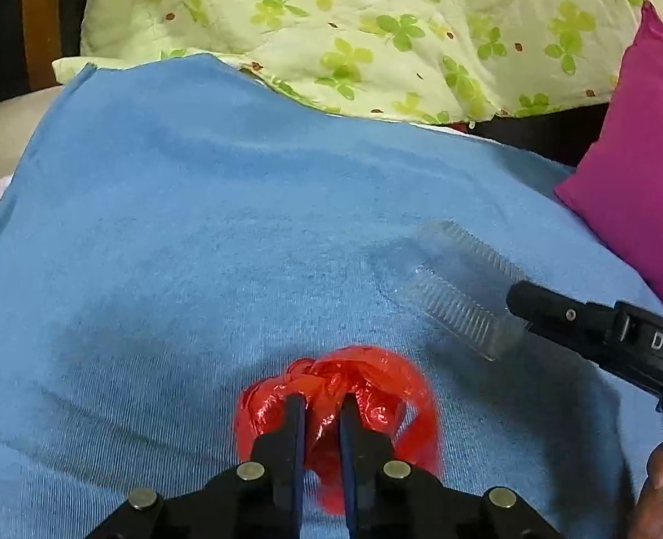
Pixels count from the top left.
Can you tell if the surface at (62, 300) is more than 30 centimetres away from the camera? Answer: No
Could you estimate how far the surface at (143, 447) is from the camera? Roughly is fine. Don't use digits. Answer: Thirteen centimetres
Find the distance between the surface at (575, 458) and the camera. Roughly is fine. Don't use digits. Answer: Fourteen centimetres
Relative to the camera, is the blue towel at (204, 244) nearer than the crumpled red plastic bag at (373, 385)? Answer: No
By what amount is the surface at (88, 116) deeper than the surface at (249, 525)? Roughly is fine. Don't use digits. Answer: Twenty-four centimetres
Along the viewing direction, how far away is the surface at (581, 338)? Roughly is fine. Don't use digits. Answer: Thirteen centimetres
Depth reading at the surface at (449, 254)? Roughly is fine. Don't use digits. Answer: Twenty-six centimetres
